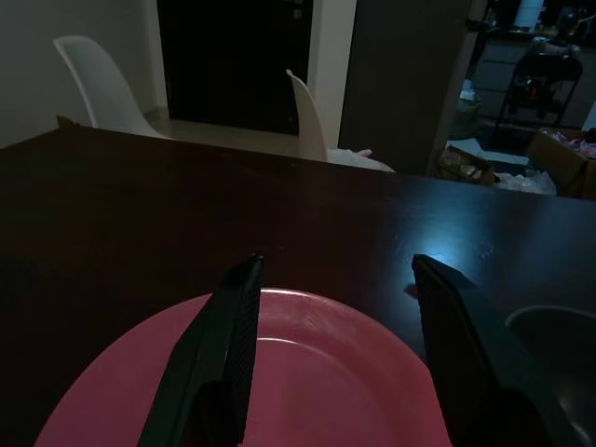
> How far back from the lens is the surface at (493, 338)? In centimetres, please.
7 cm
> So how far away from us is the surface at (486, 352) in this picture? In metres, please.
0.07 m
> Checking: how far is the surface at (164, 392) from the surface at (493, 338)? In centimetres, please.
6 cm
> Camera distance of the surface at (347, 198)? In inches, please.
17 in
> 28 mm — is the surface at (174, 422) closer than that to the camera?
no
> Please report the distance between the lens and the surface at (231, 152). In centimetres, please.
55 cm
